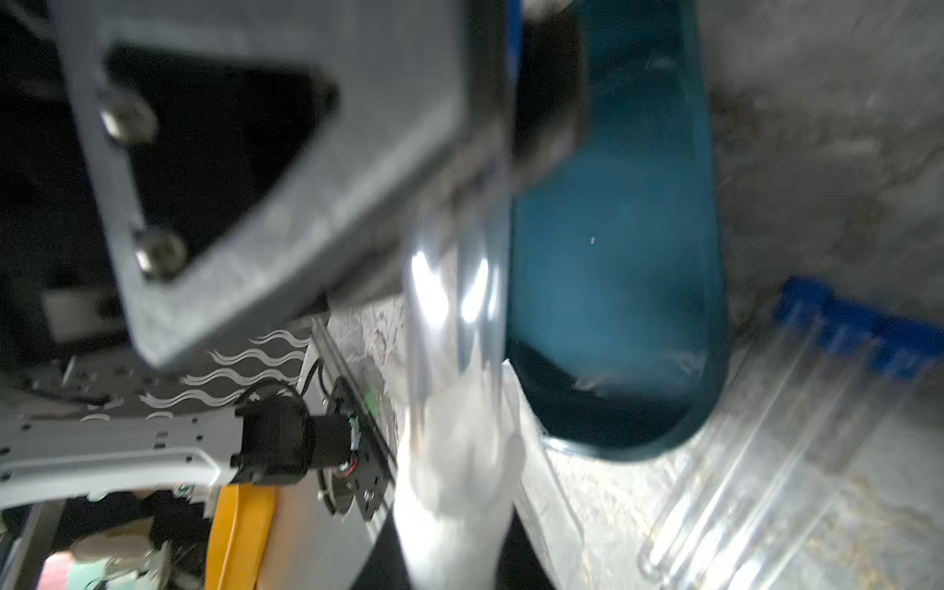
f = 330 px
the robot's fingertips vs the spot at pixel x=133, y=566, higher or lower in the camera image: higher
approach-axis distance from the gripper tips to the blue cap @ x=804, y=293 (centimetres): 6.7
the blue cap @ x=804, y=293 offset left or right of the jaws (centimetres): right by 15.1
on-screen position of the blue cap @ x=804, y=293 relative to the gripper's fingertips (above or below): above
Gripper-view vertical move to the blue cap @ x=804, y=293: up
